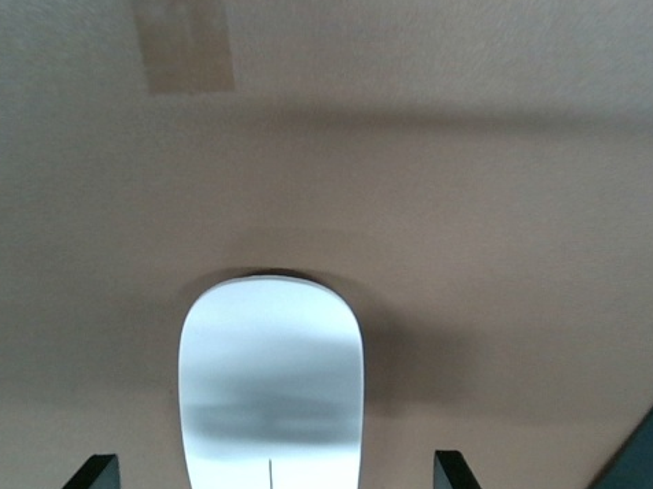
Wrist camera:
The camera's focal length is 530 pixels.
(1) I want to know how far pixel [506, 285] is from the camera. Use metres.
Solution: 0.16 meters
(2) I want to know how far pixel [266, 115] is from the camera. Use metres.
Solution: 0.15 meters
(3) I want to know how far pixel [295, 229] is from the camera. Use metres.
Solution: 0.16 meters
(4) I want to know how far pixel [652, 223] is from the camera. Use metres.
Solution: 0.16 meters
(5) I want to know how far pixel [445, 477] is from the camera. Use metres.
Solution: 0.13 meters
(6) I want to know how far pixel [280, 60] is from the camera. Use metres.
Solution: 0.14 meters
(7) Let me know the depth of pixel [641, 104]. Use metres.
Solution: 0.14 meters
